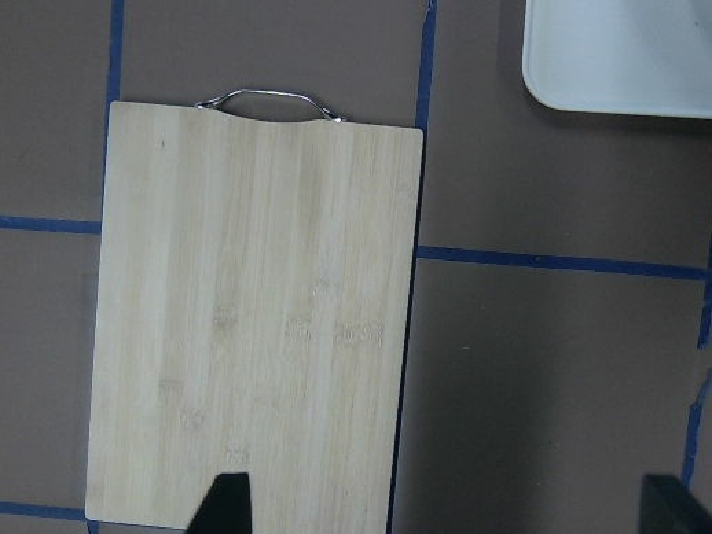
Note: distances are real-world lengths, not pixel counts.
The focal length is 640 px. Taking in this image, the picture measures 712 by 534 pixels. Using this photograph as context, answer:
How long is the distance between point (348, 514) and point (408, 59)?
36.3 centimetres

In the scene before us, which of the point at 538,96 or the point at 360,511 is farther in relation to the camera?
the point at 360,511

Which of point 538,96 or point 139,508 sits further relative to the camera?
point 139,508

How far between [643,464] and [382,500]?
21.2 centimetres

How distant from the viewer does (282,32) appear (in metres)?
0.497

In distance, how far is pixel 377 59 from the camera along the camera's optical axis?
49.4 centimetres

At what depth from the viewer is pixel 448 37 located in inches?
19.25

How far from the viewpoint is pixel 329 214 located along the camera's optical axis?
1.635ft

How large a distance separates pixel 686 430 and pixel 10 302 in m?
0.551

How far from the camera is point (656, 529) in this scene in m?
0.134

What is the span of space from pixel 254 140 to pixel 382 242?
4.98 inches

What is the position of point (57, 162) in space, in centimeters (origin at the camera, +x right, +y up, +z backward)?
(-23.5, 8.2, -51.5)

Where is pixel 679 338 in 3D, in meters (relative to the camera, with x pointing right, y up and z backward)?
(0.255, -0.056, -0.489)

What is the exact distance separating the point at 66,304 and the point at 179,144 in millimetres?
158

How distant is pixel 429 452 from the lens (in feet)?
1.686

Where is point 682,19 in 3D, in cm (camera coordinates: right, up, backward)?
(24.9, 18.9, -47.4)

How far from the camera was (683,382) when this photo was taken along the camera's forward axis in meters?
0.492

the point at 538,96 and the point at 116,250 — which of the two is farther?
the point at 116,250

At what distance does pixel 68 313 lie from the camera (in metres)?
0.524

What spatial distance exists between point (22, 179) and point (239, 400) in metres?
0.245

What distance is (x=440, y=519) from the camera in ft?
1.697
